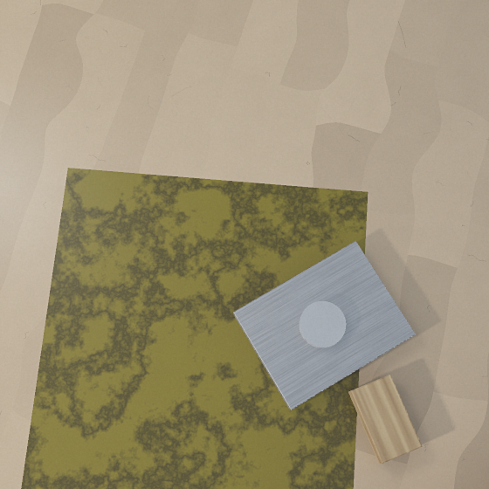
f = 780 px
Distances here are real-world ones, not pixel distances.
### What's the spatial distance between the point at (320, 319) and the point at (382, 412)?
81 millimetres

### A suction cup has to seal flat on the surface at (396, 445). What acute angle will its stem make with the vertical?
0 deg

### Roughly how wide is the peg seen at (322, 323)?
35 millimetres

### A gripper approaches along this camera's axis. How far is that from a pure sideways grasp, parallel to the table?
76 deg

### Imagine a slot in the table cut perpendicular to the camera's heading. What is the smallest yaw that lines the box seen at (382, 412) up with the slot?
68 deg

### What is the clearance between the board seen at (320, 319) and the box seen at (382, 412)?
10 millimetres

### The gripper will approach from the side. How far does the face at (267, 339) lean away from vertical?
90 deg

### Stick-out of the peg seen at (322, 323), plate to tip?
7 millimetres

